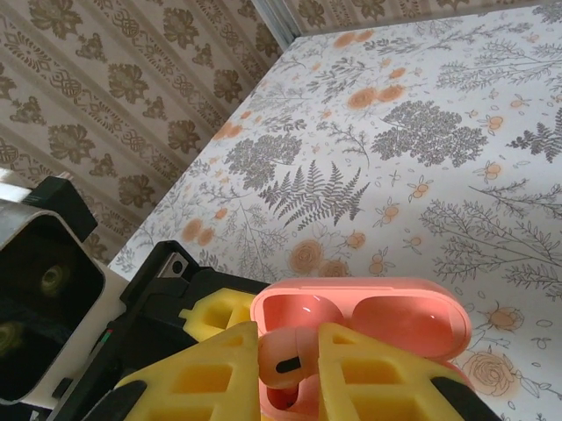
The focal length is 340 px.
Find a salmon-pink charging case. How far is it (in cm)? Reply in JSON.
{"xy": [410, 313], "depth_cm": 8.9}
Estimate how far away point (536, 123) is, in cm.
30.5
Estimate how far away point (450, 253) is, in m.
0.282
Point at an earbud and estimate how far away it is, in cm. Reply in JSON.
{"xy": [287, 350], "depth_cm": 8.5}
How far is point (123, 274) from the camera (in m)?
0.544
